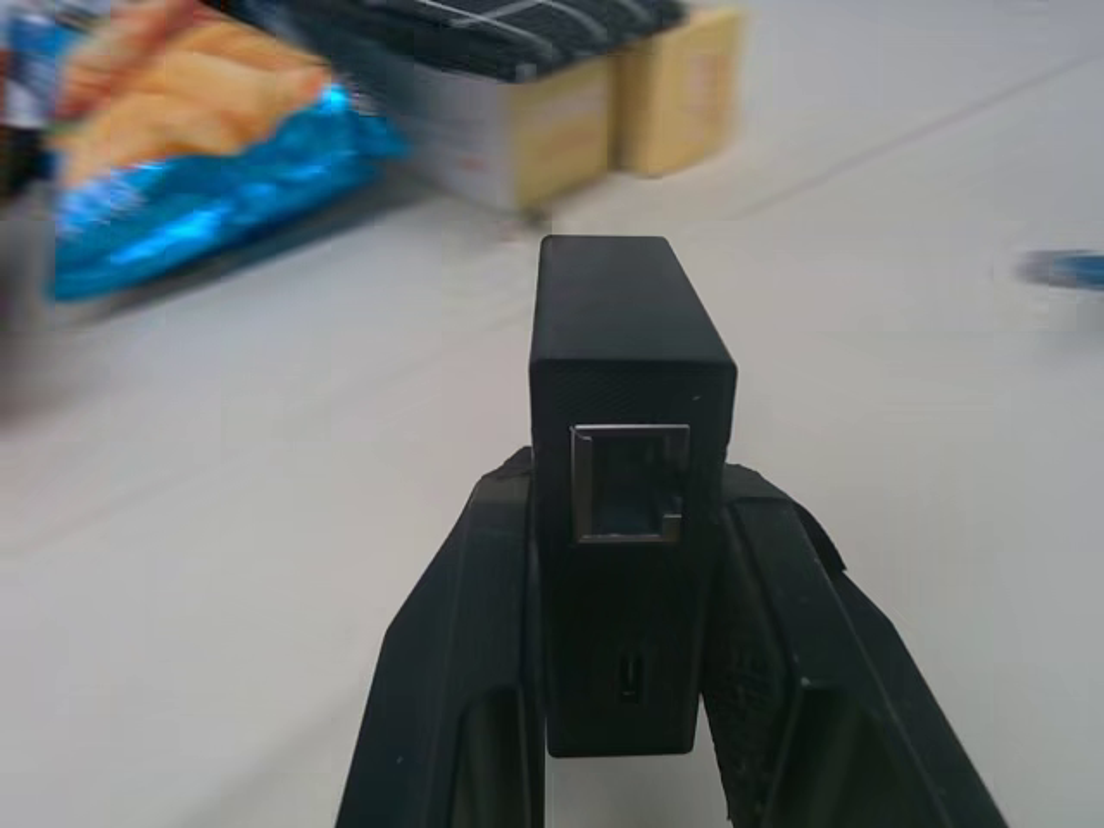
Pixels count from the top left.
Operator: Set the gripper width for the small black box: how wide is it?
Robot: 0.019 m.
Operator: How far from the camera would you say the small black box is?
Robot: 0.066 m.
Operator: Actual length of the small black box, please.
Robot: 0.071 m.
